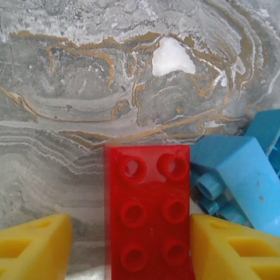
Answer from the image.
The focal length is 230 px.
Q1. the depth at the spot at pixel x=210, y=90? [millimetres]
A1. 113 mm or so.

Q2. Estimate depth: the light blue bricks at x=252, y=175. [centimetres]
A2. About 8.4 cm.

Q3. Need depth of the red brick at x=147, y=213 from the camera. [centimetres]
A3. That's 8.4 cm.

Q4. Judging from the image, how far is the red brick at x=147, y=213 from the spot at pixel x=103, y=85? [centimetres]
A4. Roughly 5.6 cm in a straight line.

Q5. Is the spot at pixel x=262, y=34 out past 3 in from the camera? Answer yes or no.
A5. yes

